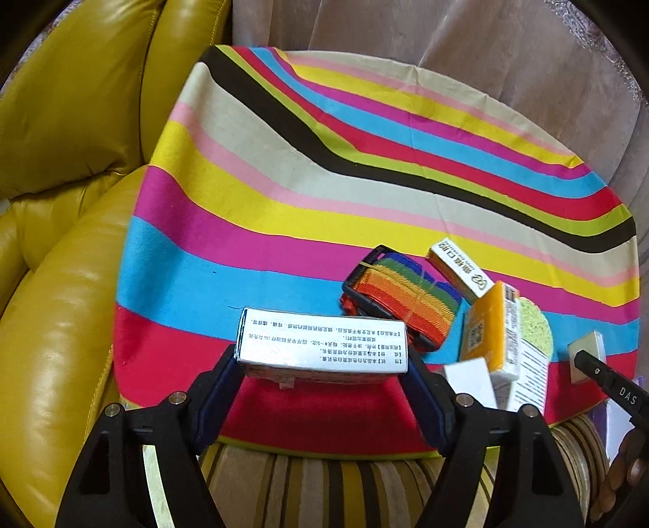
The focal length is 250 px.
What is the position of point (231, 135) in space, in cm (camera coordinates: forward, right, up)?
(21.6, -9.3, 14.9)

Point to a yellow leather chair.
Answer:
(61,203)

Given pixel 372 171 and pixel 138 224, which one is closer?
pixel 138 224

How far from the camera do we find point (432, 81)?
0.372 m

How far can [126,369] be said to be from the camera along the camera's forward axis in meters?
0.135

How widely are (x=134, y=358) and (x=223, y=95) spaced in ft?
0.868

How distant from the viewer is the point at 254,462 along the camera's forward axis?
4.55 inches

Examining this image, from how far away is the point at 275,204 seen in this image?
247mm

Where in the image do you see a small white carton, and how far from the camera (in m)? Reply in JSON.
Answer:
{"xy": [460, 266], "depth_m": 0.206}

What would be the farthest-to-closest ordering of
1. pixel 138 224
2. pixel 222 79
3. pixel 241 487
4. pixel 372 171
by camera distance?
pixel 372 171 > pixel 222 79 > pixel 138 224 > pixel 241 487

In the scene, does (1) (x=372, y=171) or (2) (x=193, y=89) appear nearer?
(2) (x=193, y=89)

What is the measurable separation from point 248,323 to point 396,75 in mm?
562

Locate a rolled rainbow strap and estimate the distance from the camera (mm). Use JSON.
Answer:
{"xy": [402, 297], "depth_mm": 160}

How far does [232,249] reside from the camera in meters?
0.210

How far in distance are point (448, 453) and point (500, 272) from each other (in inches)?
10.05

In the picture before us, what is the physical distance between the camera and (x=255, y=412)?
13.9 cm

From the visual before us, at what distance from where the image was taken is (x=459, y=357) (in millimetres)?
170

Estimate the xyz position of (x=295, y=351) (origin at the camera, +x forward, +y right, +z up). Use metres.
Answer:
(0.096, -0.010, -0.028)

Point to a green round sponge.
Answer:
[536,329]

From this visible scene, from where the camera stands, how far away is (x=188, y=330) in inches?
6.48

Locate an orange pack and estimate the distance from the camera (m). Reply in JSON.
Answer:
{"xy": [489, 325], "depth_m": 0.141}

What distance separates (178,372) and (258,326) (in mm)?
100

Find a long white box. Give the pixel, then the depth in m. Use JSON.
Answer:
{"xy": [323, 345], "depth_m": 0.098}
